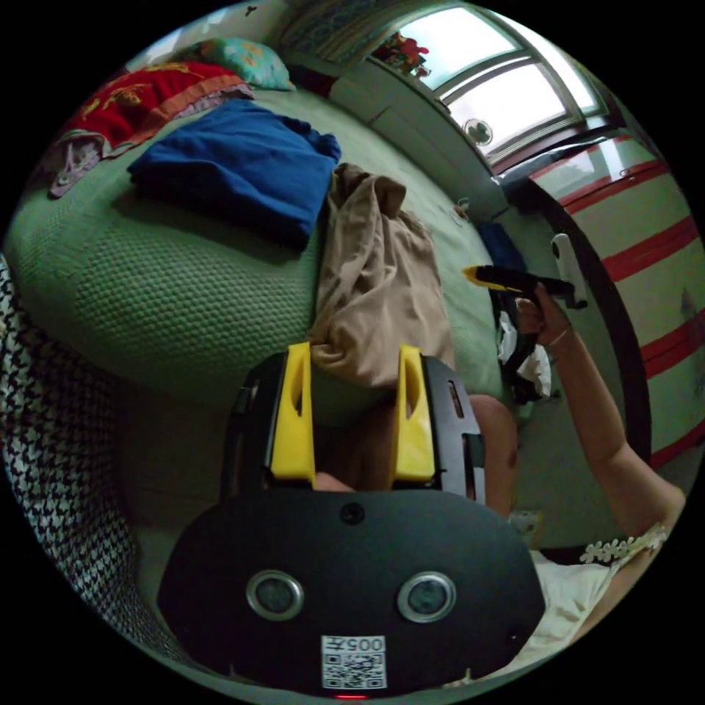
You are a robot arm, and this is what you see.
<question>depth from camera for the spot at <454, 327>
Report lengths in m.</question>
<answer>0.465 meters</answer>
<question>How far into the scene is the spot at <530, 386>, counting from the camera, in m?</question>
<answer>0.589 meters</answer>
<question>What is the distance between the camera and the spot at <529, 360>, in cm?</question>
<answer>53.6 centimeters</answer>
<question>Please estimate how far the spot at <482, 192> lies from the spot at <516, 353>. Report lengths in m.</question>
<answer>1.952 meters</answer>
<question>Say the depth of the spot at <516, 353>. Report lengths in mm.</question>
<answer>562 millimeters</answer>
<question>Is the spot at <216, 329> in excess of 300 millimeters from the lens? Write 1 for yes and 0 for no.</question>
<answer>0</answer>
